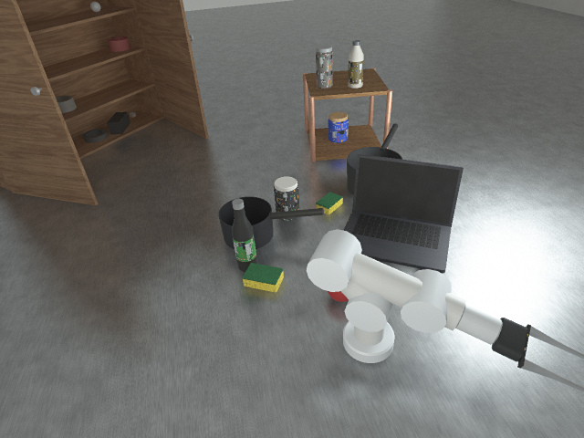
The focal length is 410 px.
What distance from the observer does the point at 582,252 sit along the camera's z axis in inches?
47.83

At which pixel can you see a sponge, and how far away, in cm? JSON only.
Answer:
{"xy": [329, 203], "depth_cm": 143.9}

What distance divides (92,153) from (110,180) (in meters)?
0.313

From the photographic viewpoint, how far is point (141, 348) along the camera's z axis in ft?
3.374

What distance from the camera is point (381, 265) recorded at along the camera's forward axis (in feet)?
2.873

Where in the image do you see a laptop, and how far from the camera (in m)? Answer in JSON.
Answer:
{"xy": [404, 210], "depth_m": 1.361}

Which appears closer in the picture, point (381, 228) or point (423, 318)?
point (423, 318)

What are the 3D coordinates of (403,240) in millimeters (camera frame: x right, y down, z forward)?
(347, 66, 1284)

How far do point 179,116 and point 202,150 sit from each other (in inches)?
12.72

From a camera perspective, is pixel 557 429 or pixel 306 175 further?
pixel 306 175

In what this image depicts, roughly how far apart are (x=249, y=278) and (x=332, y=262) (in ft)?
1.283

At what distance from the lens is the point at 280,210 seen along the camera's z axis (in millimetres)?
1399

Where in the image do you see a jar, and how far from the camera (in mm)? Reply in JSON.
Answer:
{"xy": [338, 127], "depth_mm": 1796}

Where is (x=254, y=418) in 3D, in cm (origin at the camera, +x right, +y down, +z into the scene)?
(-7.9, 41.8, 86.8)

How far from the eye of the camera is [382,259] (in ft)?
4.025

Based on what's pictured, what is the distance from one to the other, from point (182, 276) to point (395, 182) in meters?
0.726

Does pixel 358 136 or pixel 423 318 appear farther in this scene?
pixel 358 136

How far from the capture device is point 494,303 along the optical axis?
1.079 m

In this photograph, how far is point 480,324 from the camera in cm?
83.3

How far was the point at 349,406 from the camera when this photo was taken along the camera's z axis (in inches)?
34.51

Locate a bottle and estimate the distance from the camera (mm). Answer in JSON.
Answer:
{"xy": [355, 66], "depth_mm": 1593}
